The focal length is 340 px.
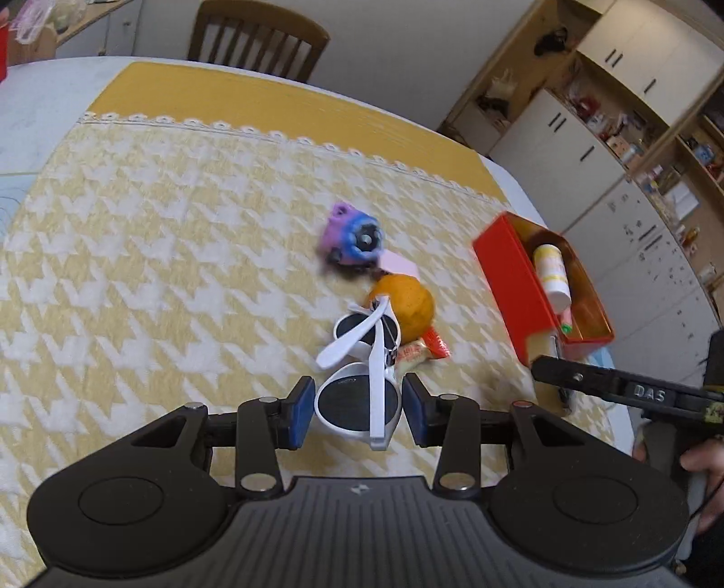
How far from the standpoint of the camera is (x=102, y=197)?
214 mm

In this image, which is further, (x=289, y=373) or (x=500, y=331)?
(x=500, y=331)

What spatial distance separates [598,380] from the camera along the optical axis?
16.1cm

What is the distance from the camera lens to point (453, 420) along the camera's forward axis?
90 mm

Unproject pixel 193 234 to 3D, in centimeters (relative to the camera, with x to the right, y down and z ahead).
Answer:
(-13.0, -5.3, 24.1)

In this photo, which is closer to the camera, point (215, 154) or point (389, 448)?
point (389, 448)

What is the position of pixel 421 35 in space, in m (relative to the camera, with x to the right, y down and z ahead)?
(0.225, -0.956, 0.924)

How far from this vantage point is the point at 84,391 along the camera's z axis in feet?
0.48

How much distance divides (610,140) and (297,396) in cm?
264.9

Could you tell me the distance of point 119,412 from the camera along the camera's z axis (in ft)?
0.51

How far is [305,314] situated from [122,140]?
0.863 feet

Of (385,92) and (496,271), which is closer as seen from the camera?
(496,271)

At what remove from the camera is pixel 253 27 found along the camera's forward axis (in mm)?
759

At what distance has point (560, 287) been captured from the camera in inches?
14.76

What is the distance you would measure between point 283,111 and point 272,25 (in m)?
0.69

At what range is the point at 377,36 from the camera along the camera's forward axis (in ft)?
2.99

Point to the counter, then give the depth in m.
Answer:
(136, 253), 0.209 m

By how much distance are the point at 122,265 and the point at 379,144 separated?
37.7cm
